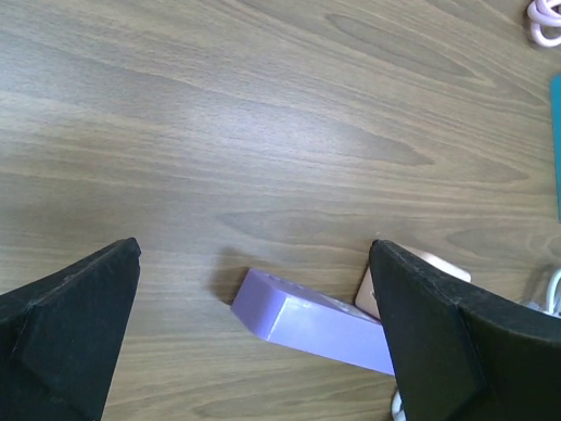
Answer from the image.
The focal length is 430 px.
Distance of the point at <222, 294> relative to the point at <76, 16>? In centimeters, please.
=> About 18.8 cm.
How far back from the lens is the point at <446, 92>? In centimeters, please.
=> About 35.4 cm.
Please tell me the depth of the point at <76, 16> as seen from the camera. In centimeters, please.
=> About 22.1 cm.
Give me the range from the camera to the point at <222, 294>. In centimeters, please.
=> About 28.9 cm.
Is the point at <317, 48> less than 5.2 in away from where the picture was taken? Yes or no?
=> No.
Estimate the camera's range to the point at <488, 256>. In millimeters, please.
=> About 414 mm.
